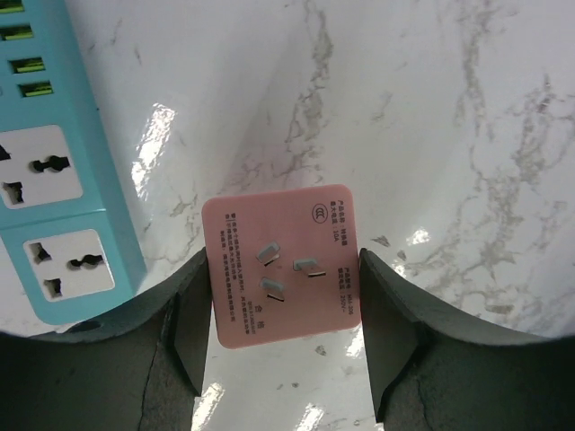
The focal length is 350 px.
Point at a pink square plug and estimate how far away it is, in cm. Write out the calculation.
Position in the image: (283, 265)
Opposite edges: (211, 275), (358, 255)
Size in pixels = sqrt((358 - 211)**2 + (275 - 255)**2) = 148 px
Actual size ~ 5.8 cm
Distance = focal length * actual size / size in pixels = 350 * 5.8 / 148 = 13.7 cm
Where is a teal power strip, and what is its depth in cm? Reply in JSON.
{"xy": [54, 180], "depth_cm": 15.9}
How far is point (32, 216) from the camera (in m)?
0.162
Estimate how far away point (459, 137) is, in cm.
22.8
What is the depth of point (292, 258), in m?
0.135
